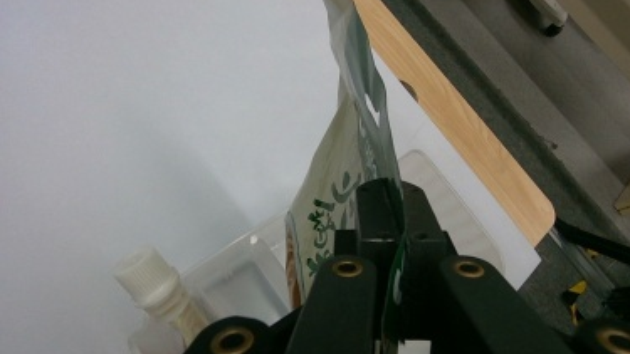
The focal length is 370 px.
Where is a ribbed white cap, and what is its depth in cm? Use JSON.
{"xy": [145, 274], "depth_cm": 13.7}
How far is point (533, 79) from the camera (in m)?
1.490
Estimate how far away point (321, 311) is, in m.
0.060
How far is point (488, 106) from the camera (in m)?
1.354
